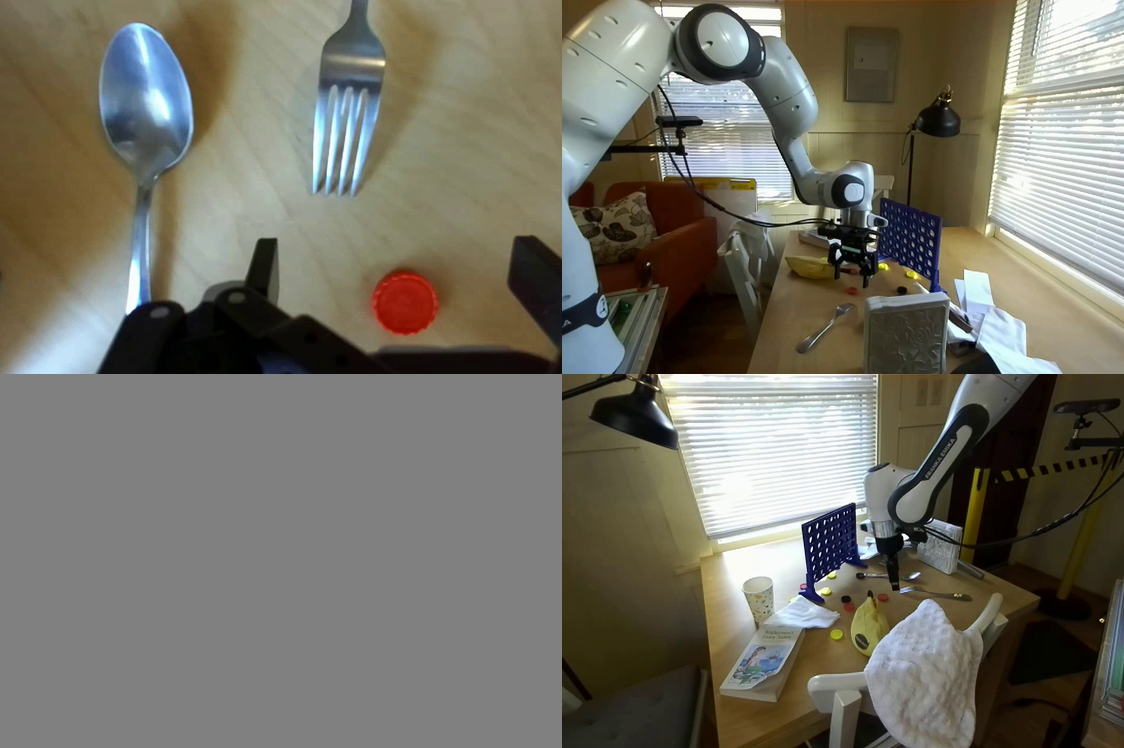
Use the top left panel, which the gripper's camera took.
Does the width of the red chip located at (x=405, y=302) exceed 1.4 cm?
yes
